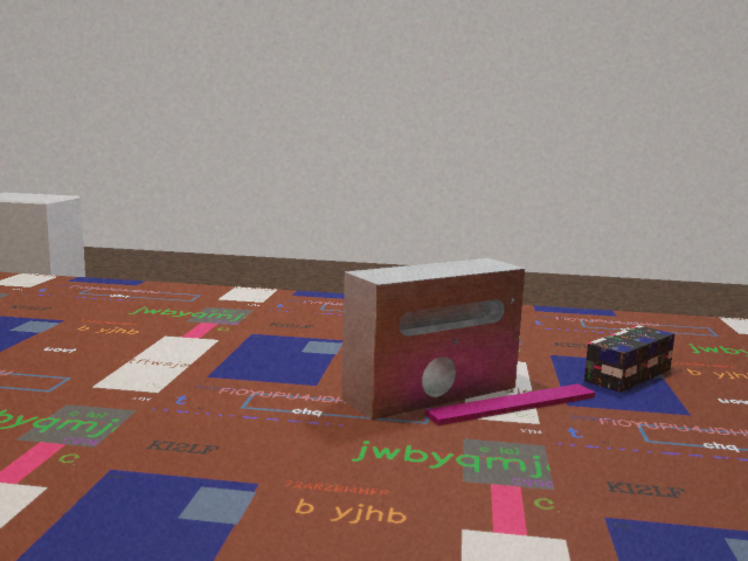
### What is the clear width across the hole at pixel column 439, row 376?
4.3 cm.

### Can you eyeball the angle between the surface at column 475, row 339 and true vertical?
0 deg.

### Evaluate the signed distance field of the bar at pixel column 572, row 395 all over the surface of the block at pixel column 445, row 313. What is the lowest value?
1.5 cm.

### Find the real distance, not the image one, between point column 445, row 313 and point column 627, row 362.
21.8 cm.

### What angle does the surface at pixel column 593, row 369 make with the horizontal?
90 deg.

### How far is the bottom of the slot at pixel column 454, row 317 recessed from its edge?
2.0 cm.

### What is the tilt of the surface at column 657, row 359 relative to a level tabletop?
90 deg.

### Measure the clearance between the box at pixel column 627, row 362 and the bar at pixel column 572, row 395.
3.0 cm.

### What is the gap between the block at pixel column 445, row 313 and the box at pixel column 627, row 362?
9.0 cm.

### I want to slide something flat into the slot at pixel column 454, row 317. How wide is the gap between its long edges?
2.5 cm.

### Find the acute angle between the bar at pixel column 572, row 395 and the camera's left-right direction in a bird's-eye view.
26 deg.

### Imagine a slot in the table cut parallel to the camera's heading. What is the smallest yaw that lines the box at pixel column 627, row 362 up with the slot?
46 deg.

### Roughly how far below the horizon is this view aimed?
13 deg.

